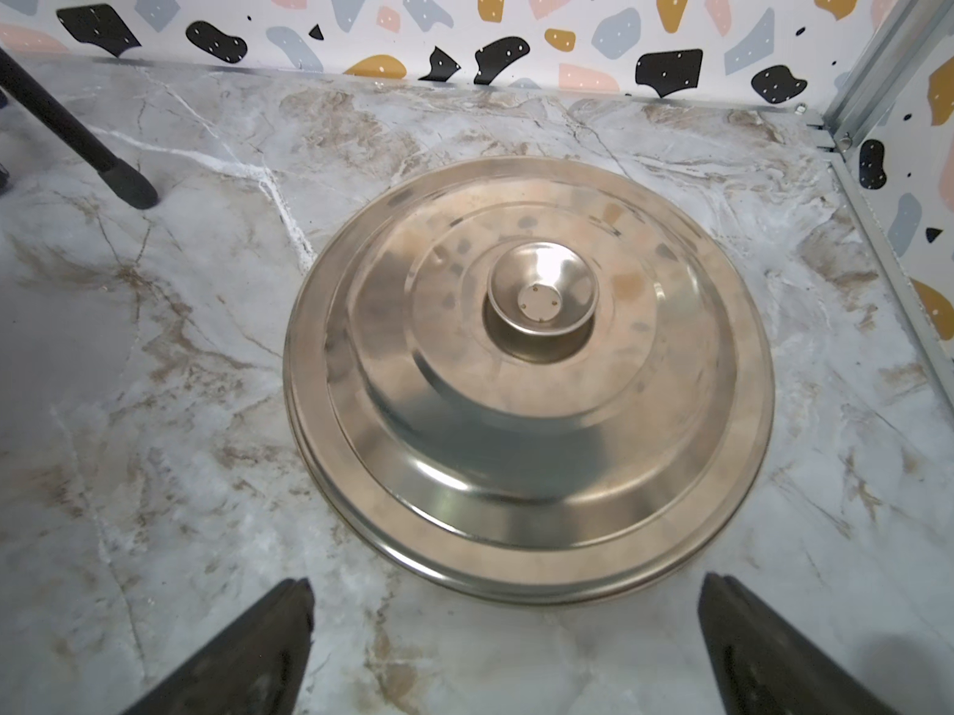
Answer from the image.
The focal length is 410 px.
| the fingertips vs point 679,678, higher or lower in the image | higher |
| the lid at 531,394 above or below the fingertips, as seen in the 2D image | above |
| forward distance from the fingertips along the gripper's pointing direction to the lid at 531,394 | 11 cm |
